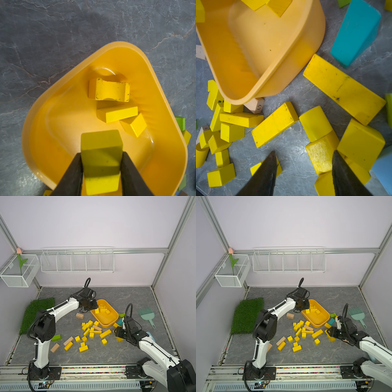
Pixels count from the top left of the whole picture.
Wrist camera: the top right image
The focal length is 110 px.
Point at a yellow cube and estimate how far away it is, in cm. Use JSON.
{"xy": [322, 156], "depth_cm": 11.5}
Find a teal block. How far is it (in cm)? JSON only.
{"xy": [355, 30], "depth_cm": 10.1}
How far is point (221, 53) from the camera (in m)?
0.179
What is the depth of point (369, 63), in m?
0.120
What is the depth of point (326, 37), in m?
0.144
